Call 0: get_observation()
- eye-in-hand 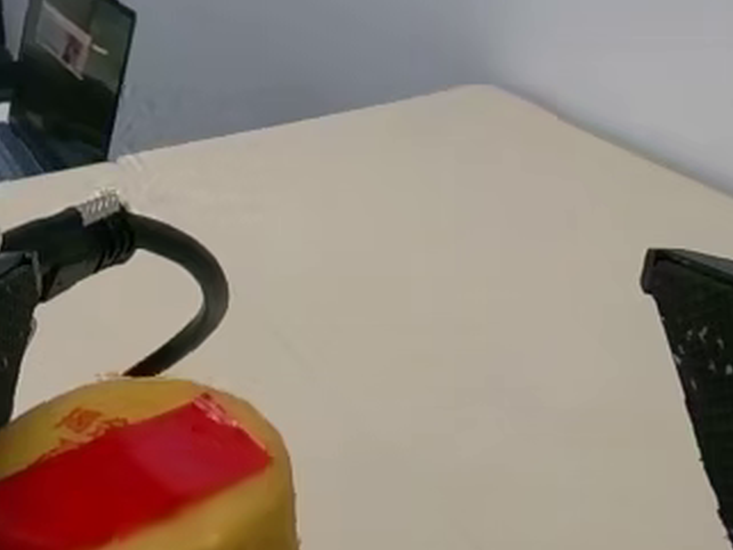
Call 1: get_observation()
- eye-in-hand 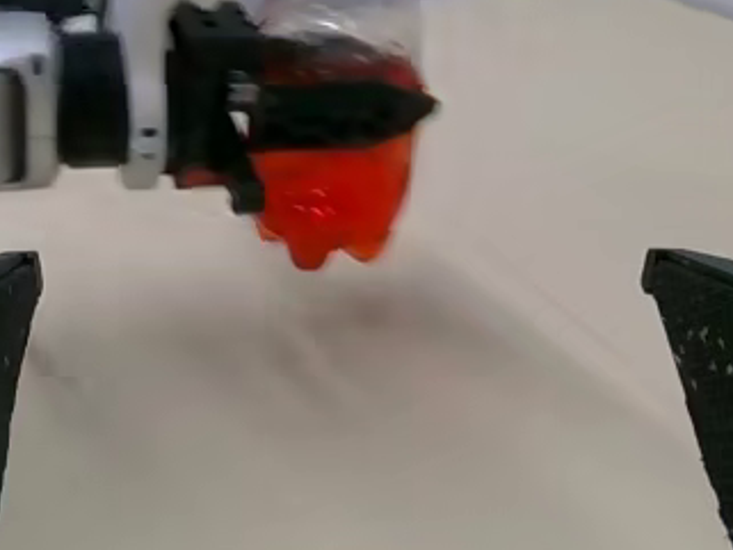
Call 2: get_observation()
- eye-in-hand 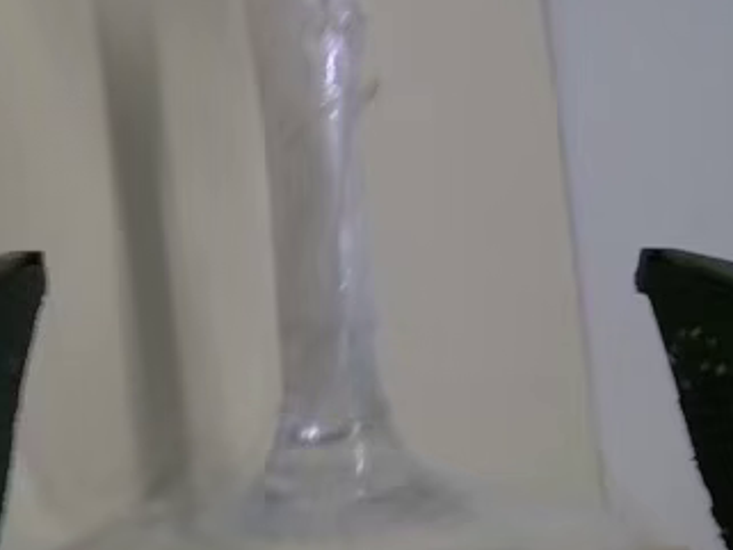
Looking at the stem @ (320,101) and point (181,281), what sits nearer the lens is the stem @ (320,101).
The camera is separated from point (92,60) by 13 centimeters.
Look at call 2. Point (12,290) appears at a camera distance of 8 centimeters.
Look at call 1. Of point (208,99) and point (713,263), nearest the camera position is point (713,263).
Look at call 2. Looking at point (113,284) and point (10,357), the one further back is point (113,284).
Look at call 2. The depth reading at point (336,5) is 12 centimeters.
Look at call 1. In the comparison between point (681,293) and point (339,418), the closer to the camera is point (681,293).
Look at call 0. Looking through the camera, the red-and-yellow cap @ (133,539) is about 7 centimeters away.
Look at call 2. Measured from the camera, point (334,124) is 13 centimeters away.
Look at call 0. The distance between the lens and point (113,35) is 81 centimeters.
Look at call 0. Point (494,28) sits 82 centimeters from the camera.
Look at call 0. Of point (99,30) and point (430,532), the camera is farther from point (99,30).
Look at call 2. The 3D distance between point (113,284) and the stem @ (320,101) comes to 4 centimeters.
